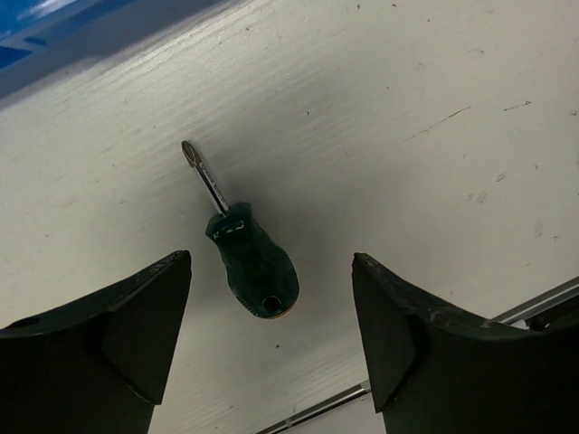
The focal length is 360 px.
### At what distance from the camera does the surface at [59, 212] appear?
17.3 centimetres

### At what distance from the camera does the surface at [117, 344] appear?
8.5 centimetres

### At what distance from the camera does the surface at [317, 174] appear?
18.7 centimetres

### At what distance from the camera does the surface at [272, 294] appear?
17.4 centimetres

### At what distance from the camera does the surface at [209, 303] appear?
20.9 centimetres

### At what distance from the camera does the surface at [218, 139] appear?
17.1 centimetres

